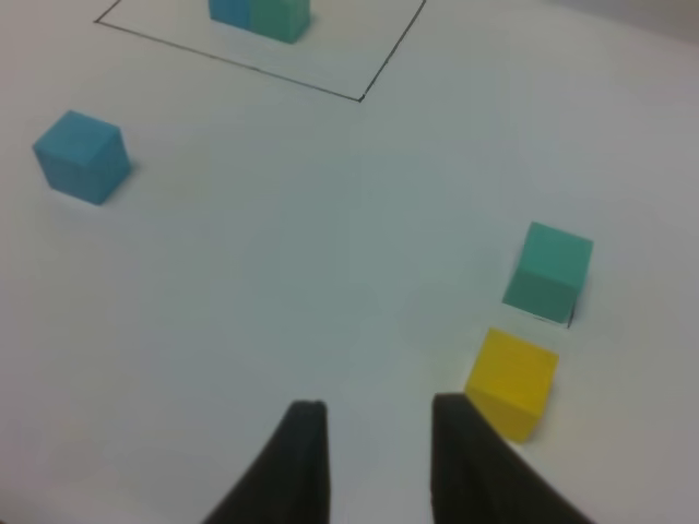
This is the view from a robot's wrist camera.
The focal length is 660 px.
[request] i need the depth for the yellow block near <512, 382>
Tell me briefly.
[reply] 36 cm or so.
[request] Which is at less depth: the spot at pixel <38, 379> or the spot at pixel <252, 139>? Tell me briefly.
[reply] The spot at pixel <38, 379>.
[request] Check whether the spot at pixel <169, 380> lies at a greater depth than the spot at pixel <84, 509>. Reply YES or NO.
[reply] YES.
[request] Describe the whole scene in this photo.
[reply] Several colored blocks sit on a pale, smooth surface, with a yellow one and a green one on the right and a blue one on the left. At the top, a blue block and a green block sit side by side within an area marked by thin black lines. Two dark, blurry gripper fingers reach in from the bottom edge.
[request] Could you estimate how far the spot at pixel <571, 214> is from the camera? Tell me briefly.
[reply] It's about 49 cm away.
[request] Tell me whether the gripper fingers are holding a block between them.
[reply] No, the space between the gripper fingers is empty.
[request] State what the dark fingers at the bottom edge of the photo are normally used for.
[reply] They are normally used for gripping and picking up objects.
